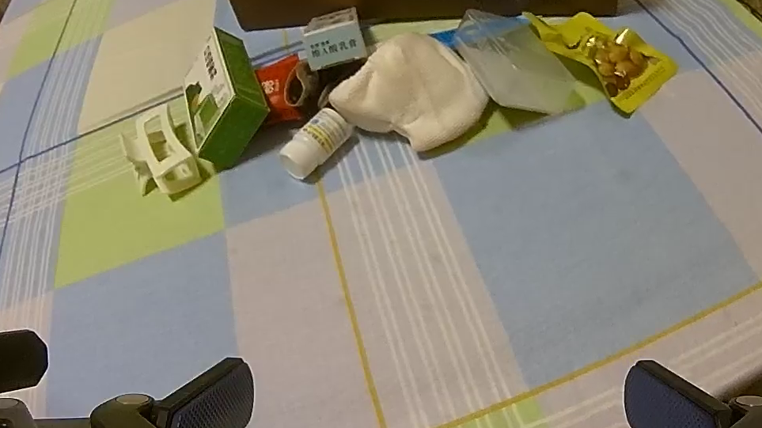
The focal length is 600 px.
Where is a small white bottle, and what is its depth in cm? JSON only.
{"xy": [319, 138], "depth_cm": 38.5}
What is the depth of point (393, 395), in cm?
29.7
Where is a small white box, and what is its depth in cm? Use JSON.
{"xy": [331, 39], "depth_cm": 37.3}
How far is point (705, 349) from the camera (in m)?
0.286
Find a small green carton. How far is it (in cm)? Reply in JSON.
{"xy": [226, 99], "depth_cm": 38.2}
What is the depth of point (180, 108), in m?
0.470
